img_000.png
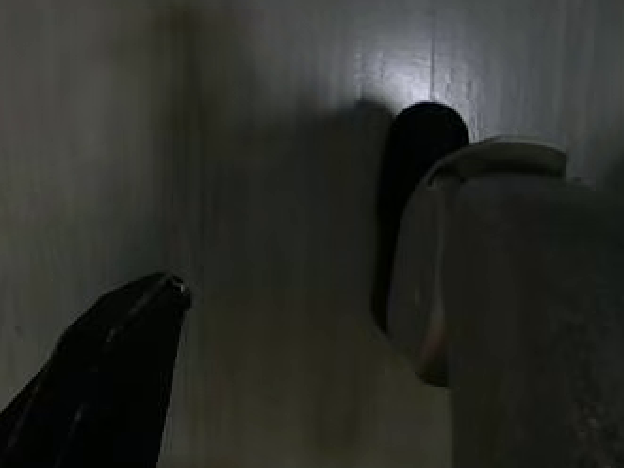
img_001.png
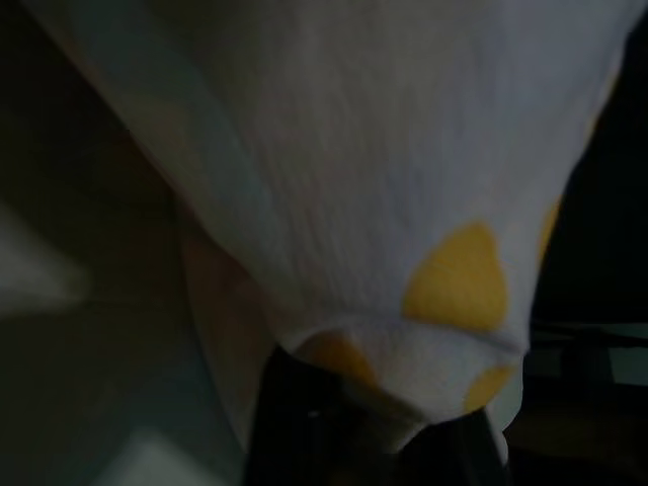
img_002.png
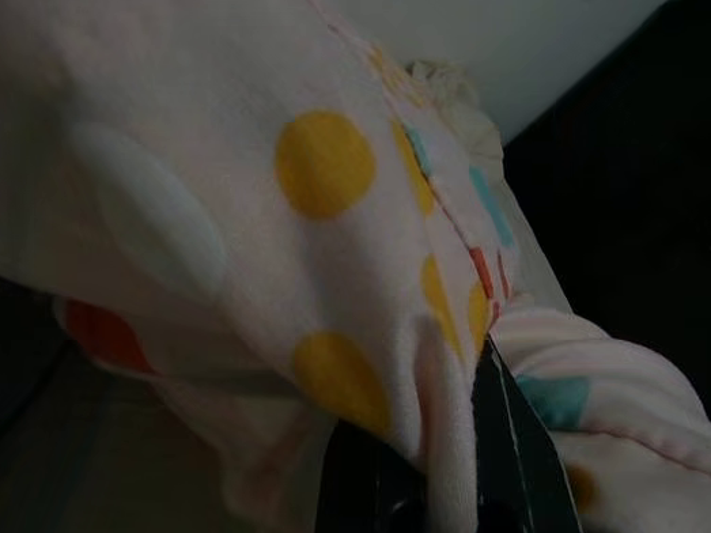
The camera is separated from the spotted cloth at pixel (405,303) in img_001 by 0.054 m.
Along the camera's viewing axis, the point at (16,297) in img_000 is 0.596 m out.
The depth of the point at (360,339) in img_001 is 0.058 m.
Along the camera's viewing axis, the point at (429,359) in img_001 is 0.056 m out.
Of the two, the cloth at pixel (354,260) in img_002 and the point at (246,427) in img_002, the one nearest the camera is the cloth at pixel (354,260) in img_002.
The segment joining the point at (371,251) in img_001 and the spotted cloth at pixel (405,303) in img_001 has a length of 0.008 m.
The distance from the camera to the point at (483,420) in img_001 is 0.064 m.
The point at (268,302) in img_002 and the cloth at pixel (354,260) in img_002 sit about 0.011 m from each other.
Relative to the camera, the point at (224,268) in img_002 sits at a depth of 0.066 m.
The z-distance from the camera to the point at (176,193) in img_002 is 0.065 m.
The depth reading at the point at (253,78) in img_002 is 0.071 m.
